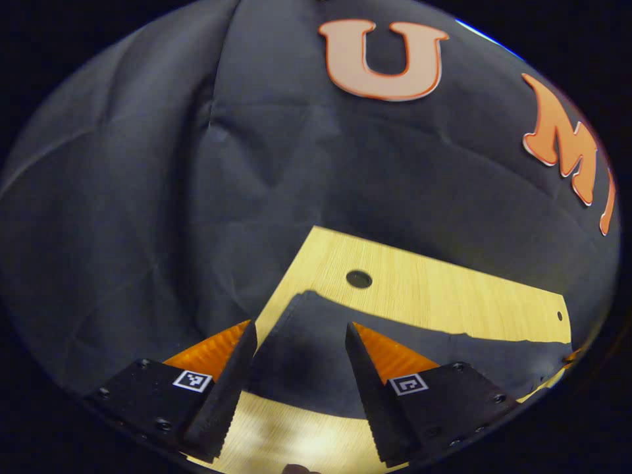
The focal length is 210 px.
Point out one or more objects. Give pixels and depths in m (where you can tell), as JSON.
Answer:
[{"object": "jeans", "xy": [305, 349]}, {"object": "table", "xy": [449, 299], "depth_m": 0.309}]

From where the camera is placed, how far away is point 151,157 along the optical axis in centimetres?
29.9

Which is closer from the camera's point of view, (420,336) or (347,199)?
(420,336)

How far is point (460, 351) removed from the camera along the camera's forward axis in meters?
0.213

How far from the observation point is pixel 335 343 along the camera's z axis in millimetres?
220

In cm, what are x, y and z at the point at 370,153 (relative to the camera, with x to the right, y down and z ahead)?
(11.5, -19.7, 39.4)

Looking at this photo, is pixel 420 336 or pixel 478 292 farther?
pixel 478 292

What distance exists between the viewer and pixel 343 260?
365 mm

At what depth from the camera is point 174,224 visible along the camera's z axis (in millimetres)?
431

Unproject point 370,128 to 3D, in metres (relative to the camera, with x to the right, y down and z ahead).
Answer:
(0.113, -0.246, 0.361)

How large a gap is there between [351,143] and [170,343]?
33.35 inches

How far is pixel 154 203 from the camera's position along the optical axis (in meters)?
0.350

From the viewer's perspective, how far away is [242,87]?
0.344m

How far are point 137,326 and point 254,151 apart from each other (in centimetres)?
59.6

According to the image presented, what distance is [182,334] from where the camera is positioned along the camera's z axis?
21.74 inches

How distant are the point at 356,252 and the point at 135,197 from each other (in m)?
0.467

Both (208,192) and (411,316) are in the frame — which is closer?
(411,316)

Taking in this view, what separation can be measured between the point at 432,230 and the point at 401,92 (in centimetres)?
35.7
